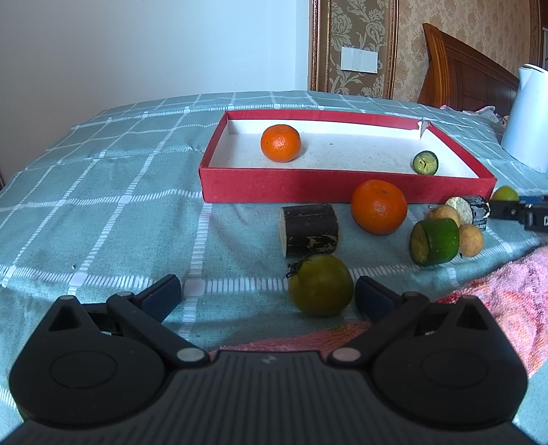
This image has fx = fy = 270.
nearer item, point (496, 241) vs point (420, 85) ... Point (496, 241)
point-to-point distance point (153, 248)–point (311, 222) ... 0.113 metres
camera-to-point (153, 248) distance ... 0.179 metres
